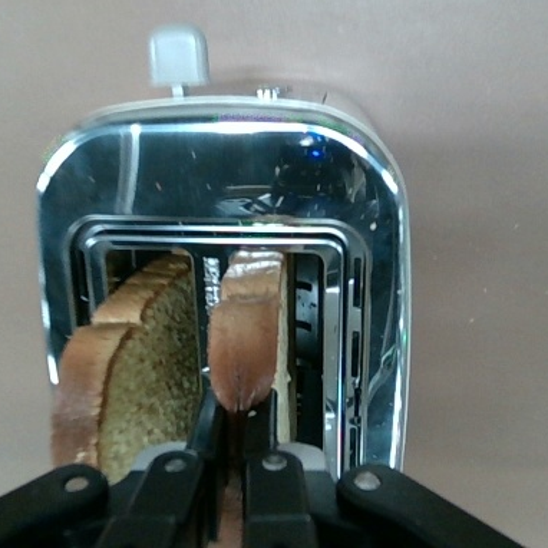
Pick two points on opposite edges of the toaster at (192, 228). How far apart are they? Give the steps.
Actual span: about 15.3 cm
Edges: (39, 179), (409, 298)
Span in pixels = sqrt((409 - 39)^2 + (298 - 179)^2) = 389 px
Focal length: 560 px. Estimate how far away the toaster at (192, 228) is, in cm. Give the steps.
Distance from the camera = focal length * actual span / span in pixels = 560 * 15.3 / 389 = 22.0 cm
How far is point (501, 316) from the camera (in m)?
0.403
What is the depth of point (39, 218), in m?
0.223
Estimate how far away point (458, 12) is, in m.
0.355
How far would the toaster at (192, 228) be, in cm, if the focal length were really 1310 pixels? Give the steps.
Distance from the camera = focal length * actual span / span in pixels = 1310 * 15.3 / 389 = 51.5 cm
